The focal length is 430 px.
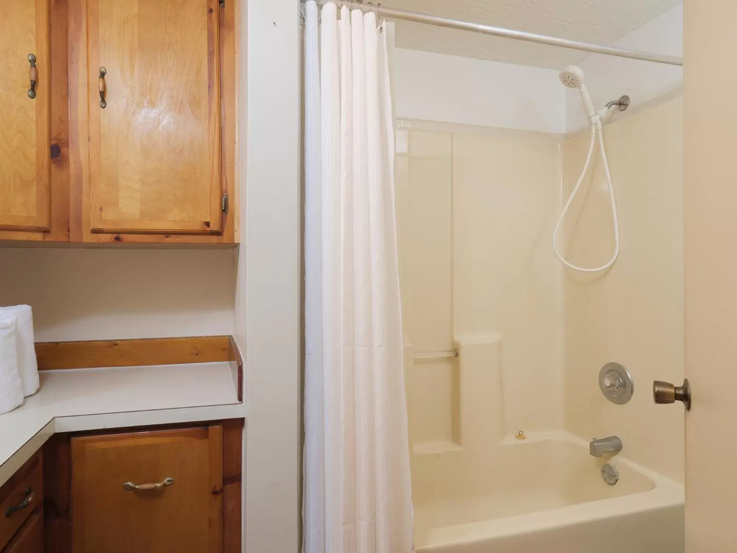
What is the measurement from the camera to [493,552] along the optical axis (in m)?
1.19

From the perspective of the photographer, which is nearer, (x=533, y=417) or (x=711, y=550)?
(x=711, y=550)

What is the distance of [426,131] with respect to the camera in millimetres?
1957

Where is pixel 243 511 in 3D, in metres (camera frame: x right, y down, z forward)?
(-0.33, 0.61, 1.12)

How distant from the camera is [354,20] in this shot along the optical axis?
1.13 metres

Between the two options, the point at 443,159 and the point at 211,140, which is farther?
the point at 443,159

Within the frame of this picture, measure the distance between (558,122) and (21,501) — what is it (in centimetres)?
247

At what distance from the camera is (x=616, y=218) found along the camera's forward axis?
1798 mm

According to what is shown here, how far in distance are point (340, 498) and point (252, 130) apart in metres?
0.93

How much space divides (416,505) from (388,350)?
112cm

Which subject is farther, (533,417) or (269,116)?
(533,417)

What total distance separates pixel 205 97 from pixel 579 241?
1.73 metres

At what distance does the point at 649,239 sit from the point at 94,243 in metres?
1.98

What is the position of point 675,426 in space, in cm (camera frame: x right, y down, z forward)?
(113, 55, 158)

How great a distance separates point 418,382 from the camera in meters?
1.96

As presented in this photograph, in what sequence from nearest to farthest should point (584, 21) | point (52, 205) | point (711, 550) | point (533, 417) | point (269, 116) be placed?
1. point (711, 550)
2. point (269, 116)
3. point (52, 205)
4. point (584, 21)
5. point (533, 417)

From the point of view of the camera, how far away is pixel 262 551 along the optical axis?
105cm

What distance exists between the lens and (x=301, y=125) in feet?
3.77

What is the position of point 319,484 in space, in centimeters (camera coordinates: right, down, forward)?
(-12, 53, 109)

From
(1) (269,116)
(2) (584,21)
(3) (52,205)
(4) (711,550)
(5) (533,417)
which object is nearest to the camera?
(4) (711,550)

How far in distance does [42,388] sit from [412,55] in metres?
1.93

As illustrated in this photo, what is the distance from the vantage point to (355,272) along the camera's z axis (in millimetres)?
1104

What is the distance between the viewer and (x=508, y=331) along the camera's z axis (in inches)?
82.4
